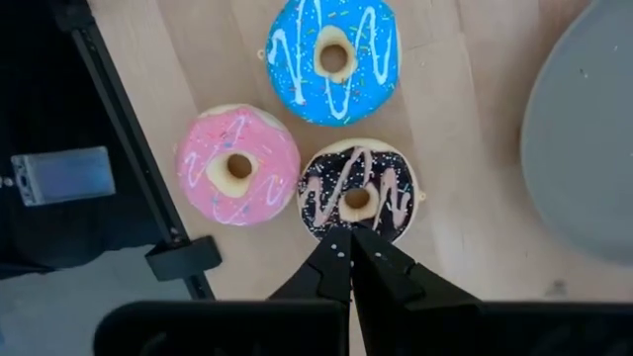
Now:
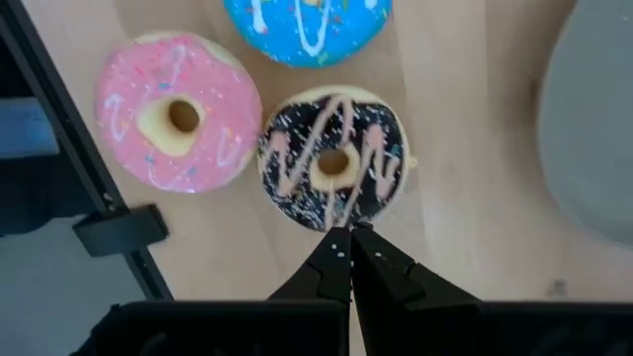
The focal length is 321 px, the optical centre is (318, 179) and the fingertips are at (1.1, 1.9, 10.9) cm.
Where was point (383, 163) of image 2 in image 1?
[397, 198]
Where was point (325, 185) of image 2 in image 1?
[352, 217]
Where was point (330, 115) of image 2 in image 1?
[354, 162]
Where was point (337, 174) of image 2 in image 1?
[361, 208]
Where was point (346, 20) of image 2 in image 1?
[364, 92]
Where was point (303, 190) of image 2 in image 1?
[334, 221]
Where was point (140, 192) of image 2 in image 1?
[201, 227]
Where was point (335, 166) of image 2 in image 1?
[359, 202]
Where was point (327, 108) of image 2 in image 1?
[352, 157]
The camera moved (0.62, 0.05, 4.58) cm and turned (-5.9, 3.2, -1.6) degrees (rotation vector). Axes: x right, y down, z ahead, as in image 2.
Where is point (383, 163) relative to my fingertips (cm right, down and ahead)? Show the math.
Same point in image 1: (397, 198)
Lens distortion: small
Corrected for the turn = (397, 198) rotated by (5.9, -3.2, 1.6) degrees = (378, 167)
Shift in x = 378 - 383 = -5 px, too small to triangulate
Depth: about 17.2 cm
Right of the camera = (x - centre x) * depth / focal length = (383 - 318) * 17.2 / 321 = 3.5 cm
Down from the camera = (y - centre y) * depth / focal length = (163 - 179) * 17.2 / 321 = -0.9 cm
From the fingertips = (right, down, depth) - fingertips = (3.5, -0.9, 17.2) - (1.1, 1.9, 10.9) = (2.4, -2.8, 6.3) cm
Is that point where the fingertips would close? no
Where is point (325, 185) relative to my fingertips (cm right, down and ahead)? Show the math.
Same point in image 1: (352, 217)
Lens distortion: small
Corrected for the turn = (352, 217) rotated by (5.9, -3.2, 1.6) degrees = (333, 184)
Shift in x = 333 - 325 = 8 px, too small to triangulate
Depth: about 18.0 cm
Right of the camera = (x - centre x) * depth / focal length = (325 - 318) * 18.0 / 321 = 0.4 cm
Down from the camera = (y - centre y) * depth / focal length = (185 - 179) * 18.0 / 321 = 0.3 cm
From the fingertips = (right, down, depth) - fingertips = (0.4, 0.3, 18.0) - (1.1, 1.9, 10.9) = (-0.7, -1.6, 7.1) cm
Is that point where the fingertips would close? no
